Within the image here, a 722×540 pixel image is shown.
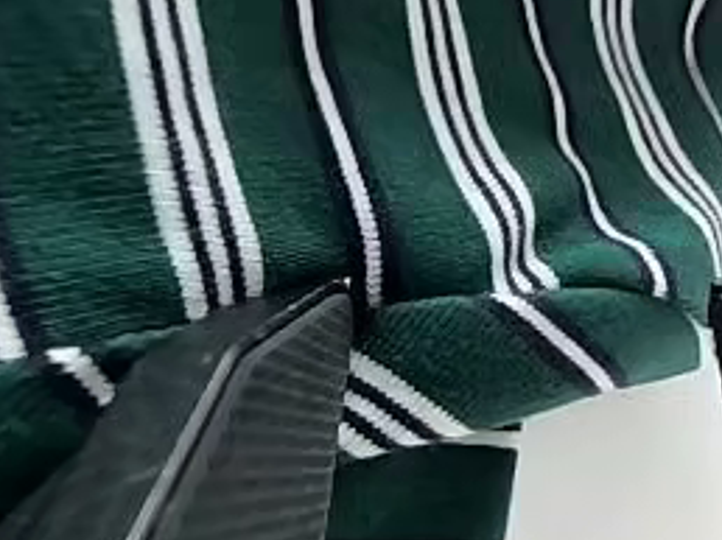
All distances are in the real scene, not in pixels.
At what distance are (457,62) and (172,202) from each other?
1.74 inches

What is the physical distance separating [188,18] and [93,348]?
1.40 inches

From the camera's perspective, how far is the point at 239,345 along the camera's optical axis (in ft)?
0.25

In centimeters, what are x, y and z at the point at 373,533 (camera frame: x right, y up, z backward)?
(0.2, -3.2, -10.6)

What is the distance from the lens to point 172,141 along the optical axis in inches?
3.73

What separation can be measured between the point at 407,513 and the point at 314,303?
0.04m

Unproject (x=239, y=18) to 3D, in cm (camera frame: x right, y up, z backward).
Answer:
(-1.3, 2.8, -10.0)

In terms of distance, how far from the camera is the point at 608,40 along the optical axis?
0.434ft

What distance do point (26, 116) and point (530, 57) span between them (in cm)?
6.9

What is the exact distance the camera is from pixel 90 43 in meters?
0.09

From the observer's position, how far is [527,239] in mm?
114

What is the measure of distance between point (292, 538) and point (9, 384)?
0.03m

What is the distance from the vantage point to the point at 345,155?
0.345 ft

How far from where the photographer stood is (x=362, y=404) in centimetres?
10.5

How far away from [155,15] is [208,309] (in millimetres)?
31

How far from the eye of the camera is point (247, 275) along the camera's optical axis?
9.8 centimetres

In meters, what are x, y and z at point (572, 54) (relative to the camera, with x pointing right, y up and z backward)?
(0.032, 0.034, -0.128)

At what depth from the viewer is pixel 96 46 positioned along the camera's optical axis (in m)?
0.09
